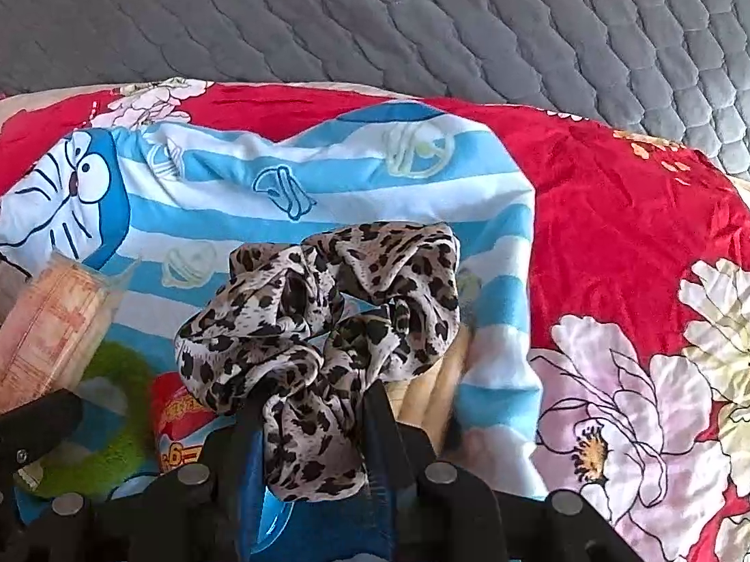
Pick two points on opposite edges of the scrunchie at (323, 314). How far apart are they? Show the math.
Physical span ≈ 5.4 cm
Opposite edges: (229, 279), (393, 380)
Span in pixels = √((393 − 229)² + (380 − 279)²) = 193 px
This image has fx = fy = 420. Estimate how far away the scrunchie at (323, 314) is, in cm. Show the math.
Depth = focal length × physical span / span in pixels = 420 × 5.4 / 193 = 11.8 cm
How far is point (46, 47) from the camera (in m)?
0.42
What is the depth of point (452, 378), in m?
0.13
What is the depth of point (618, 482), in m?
0.13
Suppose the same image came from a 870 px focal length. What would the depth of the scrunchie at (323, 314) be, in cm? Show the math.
Depth = focal length × physical span / span in pixels = 870 × 5.4 / 193 = 24.3 cm
